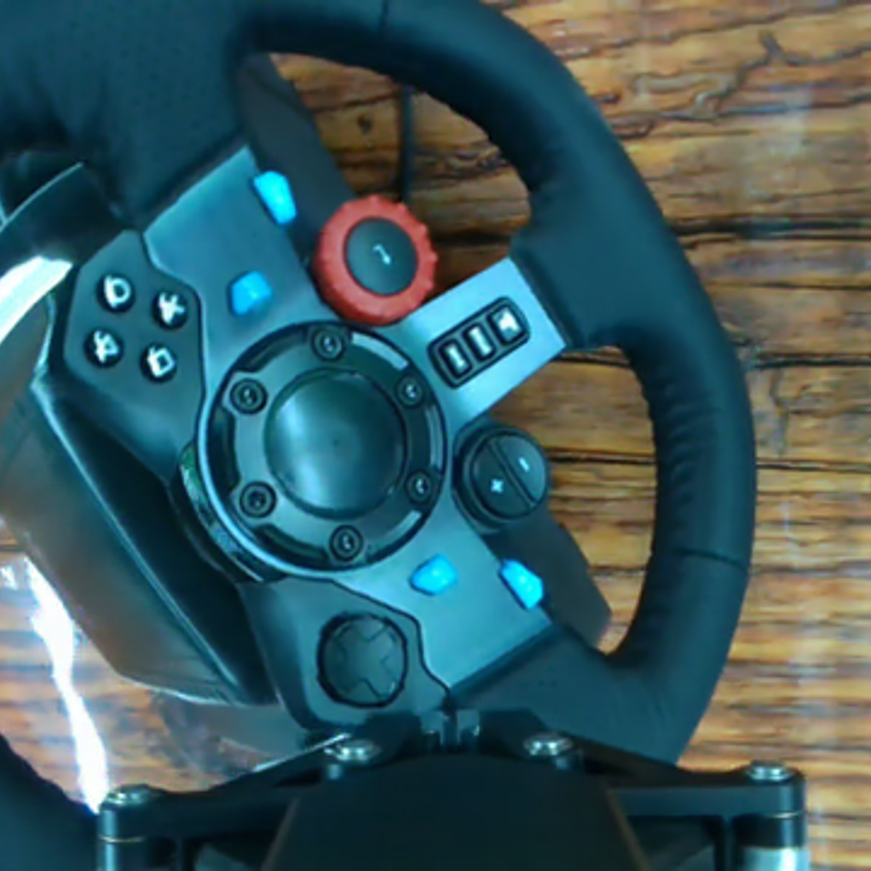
Q: From this photo, how wide is the red knob? Reply in plain English.
A: The red knob measures 3.4 cm across.
Q: Range to the steering wheel? Reply in plain English.
A: The camera sees the steering wheel at a depth of 27.3 cm.
